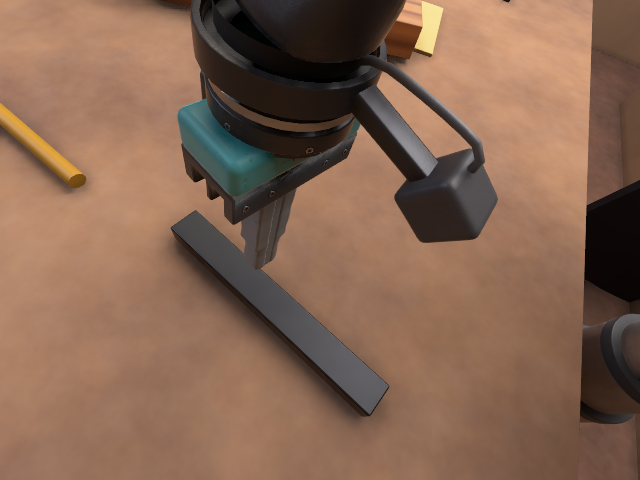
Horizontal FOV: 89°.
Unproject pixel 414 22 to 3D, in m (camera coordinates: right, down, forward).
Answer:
(0.164, -0.378, 0.569)

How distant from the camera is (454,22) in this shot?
73.5cm

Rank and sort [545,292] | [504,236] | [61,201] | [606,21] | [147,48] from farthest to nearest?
[606,21], [147,48], [504,236], [545,292], [61,201]

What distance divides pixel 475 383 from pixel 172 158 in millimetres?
455

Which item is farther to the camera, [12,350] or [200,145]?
[12,350]

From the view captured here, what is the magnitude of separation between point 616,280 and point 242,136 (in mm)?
1870

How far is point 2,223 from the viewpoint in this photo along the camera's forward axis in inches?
13.98

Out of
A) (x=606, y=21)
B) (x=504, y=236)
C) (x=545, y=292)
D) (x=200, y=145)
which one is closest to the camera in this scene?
(x=200, y=145)

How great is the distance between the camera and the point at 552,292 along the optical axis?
42.6 centimetres

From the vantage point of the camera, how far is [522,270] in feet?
1.428

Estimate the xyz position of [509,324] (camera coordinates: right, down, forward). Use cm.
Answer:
(22.8, 10.2, 39.4)

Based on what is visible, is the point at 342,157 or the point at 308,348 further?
the point at 308,348

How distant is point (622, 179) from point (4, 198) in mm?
2645

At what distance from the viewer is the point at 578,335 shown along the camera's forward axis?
0.402 m

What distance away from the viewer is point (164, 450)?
0.928 ft

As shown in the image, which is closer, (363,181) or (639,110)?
(363,181)

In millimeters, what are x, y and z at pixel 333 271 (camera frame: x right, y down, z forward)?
(16, 38, 391)

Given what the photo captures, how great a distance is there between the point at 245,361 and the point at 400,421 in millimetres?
165

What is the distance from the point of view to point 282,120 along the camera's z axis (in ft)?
0.373

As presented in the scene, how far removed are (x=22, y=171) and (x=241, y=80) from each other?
439 mm

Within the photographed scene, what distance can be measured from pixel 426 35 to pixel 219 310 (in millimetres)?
676

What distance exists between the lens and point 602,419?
45.0 centimetres

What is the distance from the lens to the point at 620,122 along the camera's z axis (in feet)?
7.207
